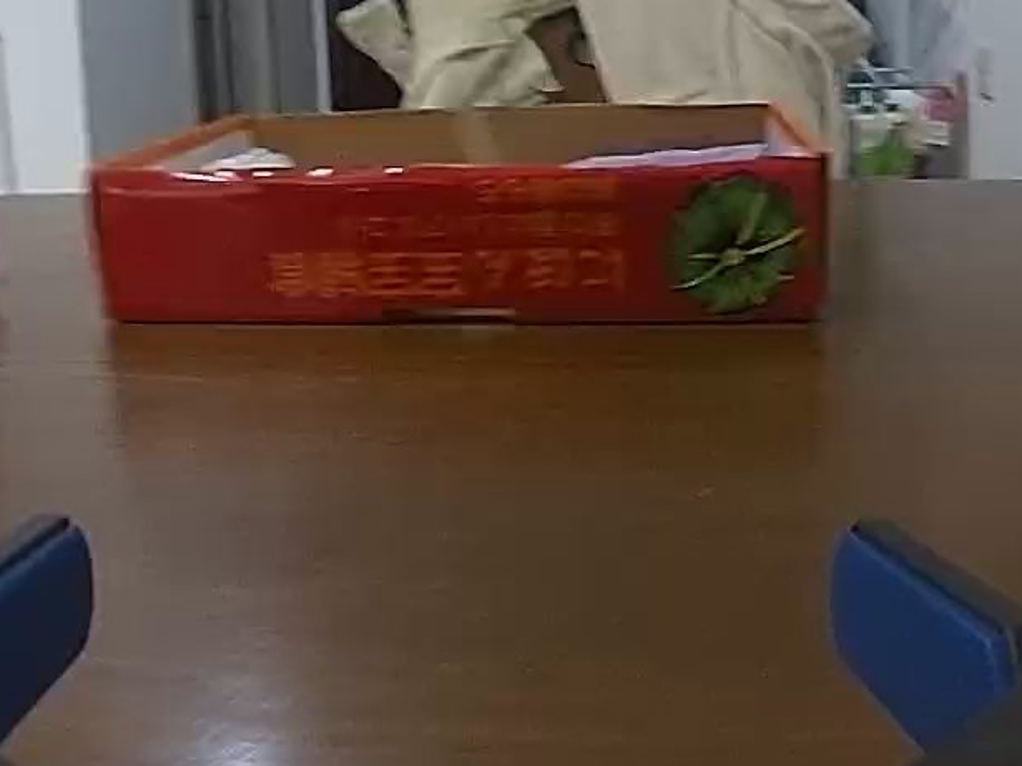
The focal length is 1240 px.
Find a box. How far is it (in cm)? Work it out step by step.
Location: (411, 208)
Edge pixels: (93, 213), (825, 213)
Size in the image = 825 - 93 = 732 px
True size: about 32.3 cm
Depth = focal length * true size / size in the image = 1240 * 32.3 / 732 = 54.7 cm
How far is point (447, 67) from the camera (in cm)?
137.5
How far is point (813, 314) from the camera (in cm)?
51.7
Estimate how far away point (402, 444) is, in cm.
40.1
